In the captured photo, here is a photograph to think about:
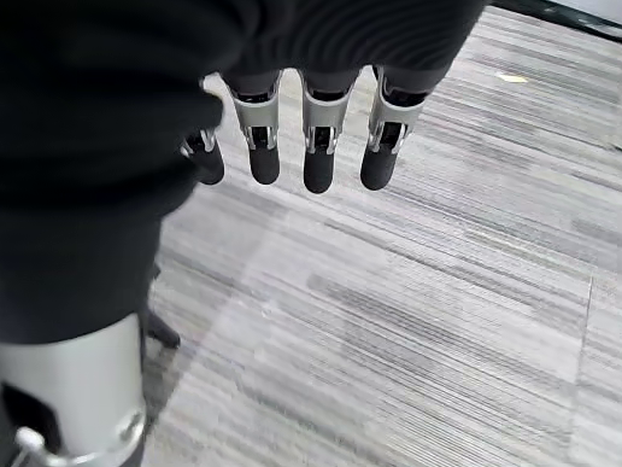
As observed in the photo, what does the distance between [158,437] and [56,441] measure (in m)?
0.496

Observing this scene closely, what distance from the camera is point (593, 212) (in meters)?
0.750

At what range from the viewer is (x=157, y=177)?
6.9 cm

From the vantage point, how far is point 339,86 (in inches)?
4.81

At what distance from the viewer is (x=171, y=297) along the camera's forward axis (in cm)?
62.0

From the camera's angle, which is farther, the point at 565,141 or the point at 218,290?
the point at 565,141

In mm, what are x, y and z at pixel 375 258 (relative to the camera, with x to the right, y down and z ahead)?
(113, 45, 675)

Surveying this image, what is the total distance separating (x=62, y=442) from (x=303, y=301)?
0.537m

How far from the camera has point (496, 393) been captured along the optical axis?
0.567 m

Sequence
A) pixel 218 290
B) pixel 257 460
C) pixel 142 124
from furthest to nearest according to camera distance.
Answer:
pixel 218 290, pixel 257 460, pixel 142 124

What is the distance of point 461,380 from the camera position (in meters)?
0.574

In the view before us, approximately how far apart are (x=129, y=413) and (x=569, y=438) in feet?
2.128

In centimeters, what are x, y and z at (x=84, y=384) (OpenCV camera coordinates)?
(-5.4, 3.6, 8.7)

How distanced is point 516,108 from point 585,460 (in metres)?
0.684

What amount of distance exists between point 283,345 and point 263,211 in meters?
0.258

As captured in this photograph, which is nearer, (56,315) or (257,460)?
(56,315)

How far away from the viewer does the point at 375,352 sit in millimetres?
588

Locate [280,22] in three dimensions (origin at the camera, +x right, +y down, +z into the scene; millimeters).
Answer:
(-5, -36, 69)

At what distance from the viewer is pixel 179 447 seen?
1.651ft

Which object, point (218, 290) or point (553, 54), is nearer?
point (218, 290)

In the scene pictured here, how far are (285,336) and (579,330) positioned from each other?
471mm

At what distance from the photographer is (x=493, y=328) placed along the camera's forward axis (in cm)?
62.0

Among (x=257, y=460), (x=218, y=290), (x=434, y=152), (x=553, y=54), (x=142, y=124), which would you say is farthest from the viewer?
(x=553, y=54)
